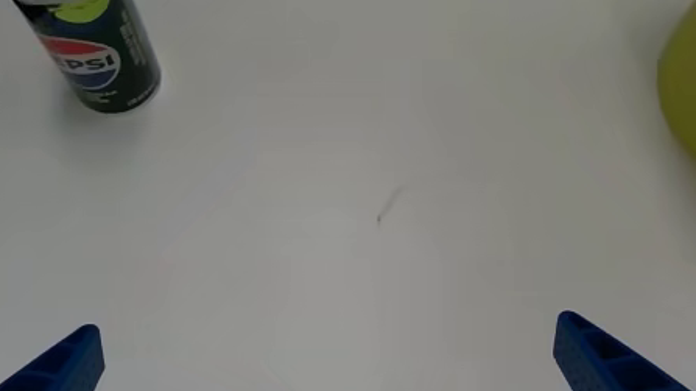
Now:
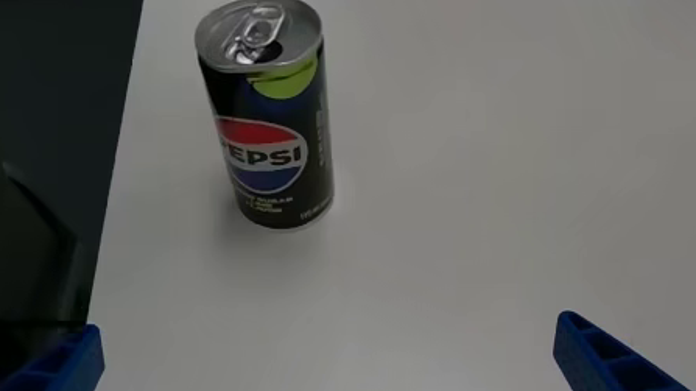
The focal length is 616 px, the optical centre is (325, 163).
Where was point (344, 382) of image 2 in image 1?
[160, 237]
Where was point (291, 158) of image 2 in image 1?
[105, 63]
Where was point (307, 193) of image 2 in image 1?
[130, 85]
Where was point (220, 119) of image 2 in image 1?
[38, 35]
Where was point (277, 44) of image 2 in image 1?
out of view
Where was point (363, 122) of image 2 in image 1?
[190, 8]
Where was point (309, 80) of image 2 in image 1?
[106, 4]
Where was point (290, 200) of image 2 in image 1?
[115, 92]
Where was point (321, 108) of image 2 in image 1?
[125, 22]
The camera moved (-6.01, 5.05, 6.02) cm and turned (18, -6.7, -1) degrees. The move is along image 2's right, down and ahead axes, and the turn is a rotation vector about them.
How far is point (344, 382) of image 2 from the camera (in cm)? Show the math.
In image 1: (160, 237)
Lens distortion: small
Without the rotation = (160, 237) rotated by (-18, 6.7, 1) degrees = (221, 441)
Shift in x = 221 - 344 = -123 px
Pixels from centre = 221 - 325 = -104 px
Depth = (focal length * move right - pixels from centre * move ahead) / shift = (616 * (-6.01) - (-104) * 6.02) / (-123) = (-3702.16 - (-626.08)) / (-123) = -3076.08 / (-123) = 25.0 cm
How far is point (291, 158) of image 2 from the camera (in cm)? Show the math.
In image 1: (105, 63)
Lens distortion: small
Without the rotation = (105, 63) rotated by (-18, 6.7, 1) degrees = (184, 255)
Shift in x = 184 - 291 = -107 px
Pixels from centre = 184 - 325 = -141 px
Depth = (focal length * move right - pixels from centre * move ahead) / shift = (616 * (-6.01) - (-141) * 6.02) / (-107) = (-3702.16 - (-848.82)) / (-107) = -2853.34 / (-107) = 26.7 cm
